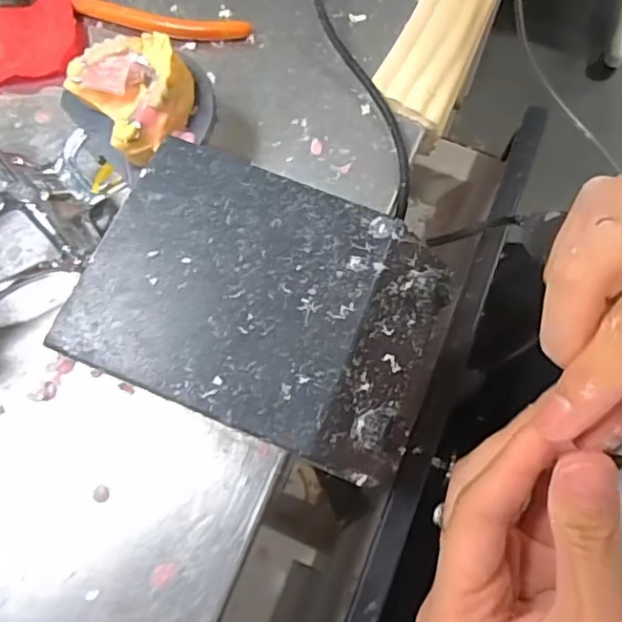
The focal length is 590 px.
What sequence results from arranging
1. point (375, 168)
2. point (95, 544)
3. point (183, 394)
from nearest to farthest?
point (183, 394), point (95, 544), point (375, 168)

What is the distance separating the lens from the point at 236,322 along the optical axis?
19.3 centimetres

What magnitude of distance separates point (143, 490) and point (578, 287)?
0.192 m

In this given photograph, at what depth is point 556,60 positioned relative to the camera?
1215 millimetres

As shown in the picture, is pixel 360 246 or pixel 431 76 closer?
pixel 360 246

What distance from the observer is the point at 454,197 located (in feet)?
1.525

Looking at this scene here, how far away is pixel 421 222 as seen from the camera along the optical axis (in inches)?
18.44

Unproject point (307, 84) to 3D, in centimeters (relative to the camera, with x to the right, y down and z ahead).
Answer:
(-0.1, -12.6, 31.2)

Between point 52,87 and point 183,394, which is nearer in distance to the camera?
point 183,394

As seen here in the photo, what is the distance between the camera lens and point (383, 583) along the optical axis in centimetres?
33.3

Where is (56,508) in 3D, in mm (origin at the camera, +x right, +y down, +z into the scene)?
(-103, 78, 263)

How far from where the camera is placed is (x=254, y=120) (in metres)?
0.308

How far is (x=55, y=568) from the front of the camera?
25.7 centimetres

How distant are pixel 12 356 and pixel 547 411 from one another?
227 mm

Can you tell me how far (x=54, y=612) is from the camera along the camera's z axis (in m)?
0.253

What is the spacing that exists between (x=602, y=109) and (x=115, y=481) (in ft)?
4.154

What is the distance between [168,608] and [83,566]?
0.038 metres

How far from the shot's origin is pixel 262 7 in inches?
12.94

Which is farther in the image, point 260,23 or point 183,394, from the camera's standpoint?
point 260,23

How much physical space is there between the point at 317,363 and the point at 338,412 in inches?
0.63

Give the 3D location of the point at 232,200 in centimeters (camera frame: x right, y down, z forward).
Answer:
(-2.7, -4.0, 20.4)

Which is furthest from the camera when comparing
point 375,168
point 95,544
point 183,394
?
point 375,168

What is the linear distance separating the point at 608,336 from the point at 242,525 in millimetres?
165
